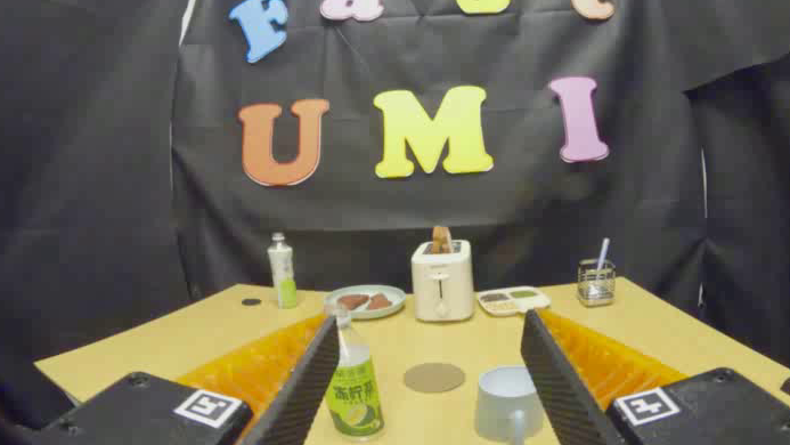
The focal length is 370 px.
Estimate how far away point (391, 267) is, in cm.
101.8
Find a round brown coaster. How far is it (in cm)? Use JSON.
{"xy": [434, 377], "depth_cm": 46.2}
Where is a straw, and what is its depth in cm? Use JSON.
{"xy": [603, 252], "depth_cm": 76.9}
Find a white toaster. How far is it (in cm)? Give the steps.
Pixel: (442, 280)
Edge pixels: (413, 282), (472, 279)
Apparent size = sqrt((472 - 413)^2 + (282 - 279)^2) = 59 px
Physical size ≈ 11.9 cm
Distance from the camera = focal length * physical size / apparent size = 370 * 11.9 / 59 = 74.6 cm
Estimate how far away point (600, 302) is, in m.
0.679
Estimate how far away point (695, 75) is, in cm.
95.0
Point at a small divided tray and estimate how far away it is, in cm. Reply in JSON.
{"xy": [512, 301], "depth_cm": 76.6}
